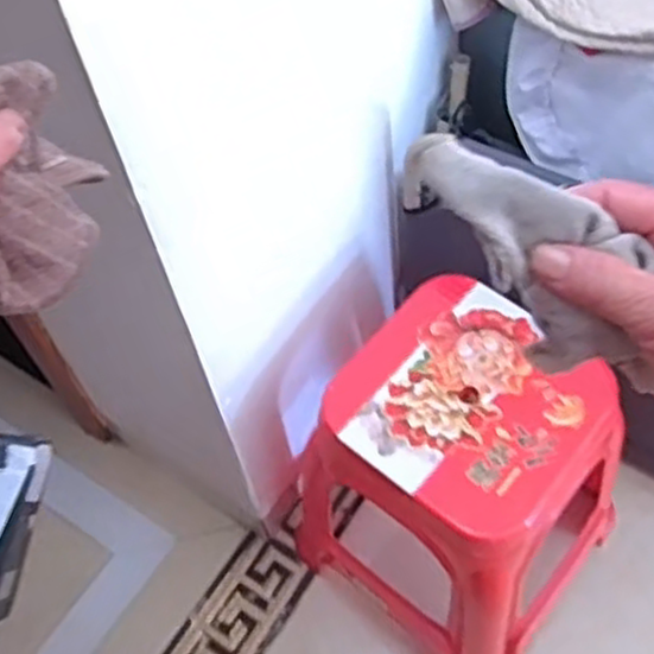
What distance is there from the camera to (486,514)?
3.274 feet

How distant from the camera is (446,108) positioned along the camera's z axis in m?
1.186

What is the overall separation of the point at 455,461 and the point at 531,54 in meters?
0.514

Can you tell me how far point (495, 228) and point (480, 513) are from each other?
68.4cm

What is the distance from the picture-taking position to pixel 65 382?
1441mm

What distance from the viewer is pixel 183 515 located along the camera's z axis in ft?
4.964

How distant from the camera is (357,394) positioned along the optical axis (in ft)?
3.563

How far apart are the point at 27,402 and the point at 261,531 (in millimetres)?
473

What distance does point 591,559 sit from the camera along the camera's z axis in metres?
1.494

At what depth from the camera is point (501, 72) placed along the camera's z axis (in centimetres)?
111.7

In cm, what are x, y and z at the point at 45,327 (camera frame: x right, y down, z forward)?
(-40.6, -0.5, 130.1)

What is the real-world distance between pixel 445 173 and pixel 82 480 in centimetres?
127.2

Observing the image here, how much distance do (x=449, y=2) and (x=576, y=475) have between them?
613 millimetres

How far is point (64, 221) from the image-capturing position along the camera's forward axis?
0.428 m

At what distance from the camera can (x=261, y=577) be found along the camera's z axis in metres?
1.428

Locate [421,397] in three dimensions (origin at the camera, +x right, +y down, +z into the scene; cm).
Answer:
(11.8, 8.2, 107.8)

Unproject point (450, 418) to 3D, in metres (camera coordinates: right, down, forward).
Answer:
(0.150, 0.106, 1.061)
